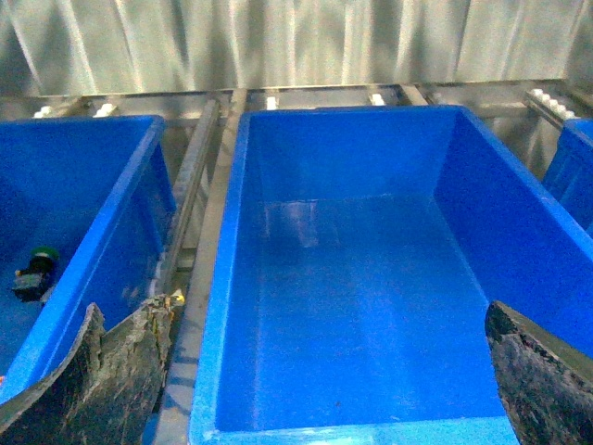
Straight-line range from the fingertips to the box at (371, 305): 432 millimeters.
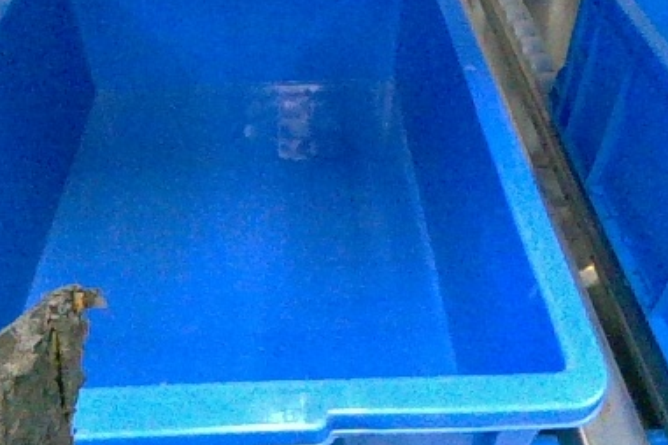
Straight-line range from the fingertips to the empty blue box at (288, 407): 188 millimeters.
